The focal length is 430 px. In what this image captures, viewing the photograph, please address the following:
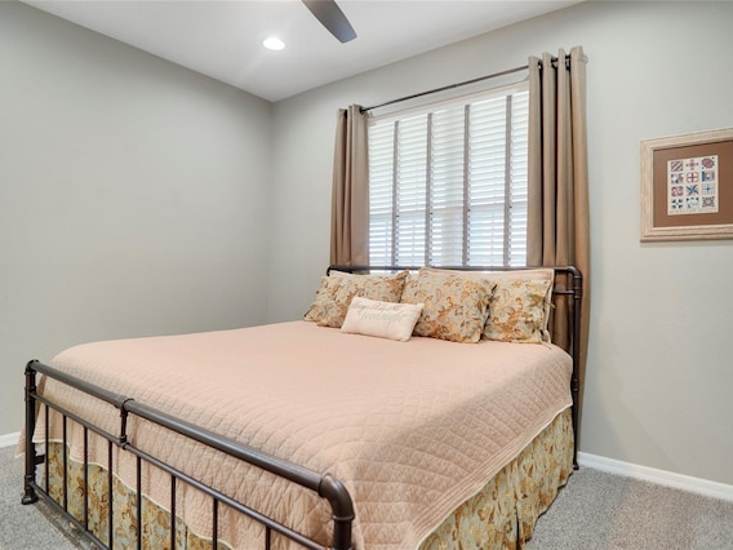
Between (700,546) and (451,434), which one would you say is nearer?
(451,434)

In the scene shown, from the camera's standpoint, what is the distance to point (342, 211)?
11.2ft

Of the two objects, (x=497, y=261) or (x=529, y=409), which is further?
(x=497, y=261)

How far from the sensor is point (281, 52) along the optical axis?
10.4ft

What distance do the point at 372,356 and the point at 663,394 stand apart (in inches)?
63.8

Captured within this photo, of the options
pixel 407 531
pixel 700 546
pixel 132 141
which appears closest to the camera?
pixel 407 531

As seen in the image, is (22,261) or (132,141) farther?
(132,141)

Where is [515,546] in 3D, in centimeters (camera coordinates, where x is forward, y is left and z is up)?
(162, -57, -104)

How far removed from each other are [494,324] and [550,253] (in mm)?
576

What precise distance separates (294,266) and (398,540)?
3108 mm

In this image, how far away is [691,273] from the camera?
84.0 inches

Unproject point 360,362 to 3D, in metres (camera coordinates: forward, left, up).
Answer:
(1.73, 0.02, -0.35)

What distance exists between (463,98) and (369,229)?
46.8 inches

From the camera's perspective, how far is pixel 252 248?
401 centimetres

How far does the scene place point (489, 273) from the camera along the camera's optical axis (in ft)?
8.53

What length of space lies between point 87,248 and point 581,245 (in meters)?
3.16

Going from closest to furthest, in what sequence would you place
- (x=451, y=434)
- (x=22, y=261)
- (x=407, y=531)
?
(x=407, y=531)
(x=451, y=434)
(x=22, y=261)

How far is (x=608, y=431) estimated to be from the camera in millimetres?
2370

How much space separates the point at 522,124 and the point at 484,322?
1.33 m

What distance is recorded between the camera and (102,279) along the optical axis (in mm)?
3028

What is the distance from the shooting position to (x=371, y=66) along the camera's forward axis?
335 cm

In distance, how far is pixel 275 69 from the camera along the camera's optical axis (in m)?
3.45

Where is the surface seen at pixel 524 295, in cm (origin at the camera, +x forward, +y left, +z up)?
(225, -85, -11)
